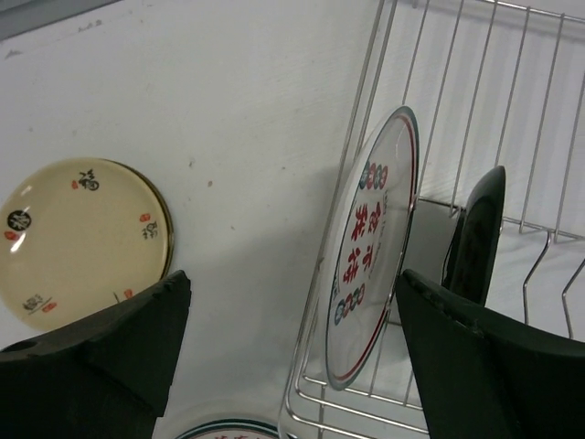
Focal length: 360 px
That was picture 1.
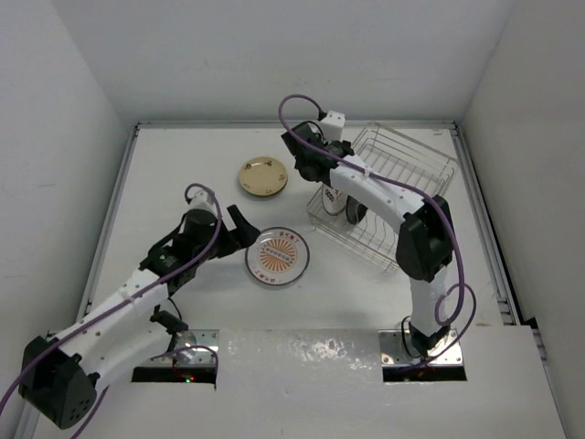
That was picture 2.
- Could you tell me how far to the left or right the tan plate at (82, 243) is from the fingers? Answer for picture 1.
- left 18.0 centimetres
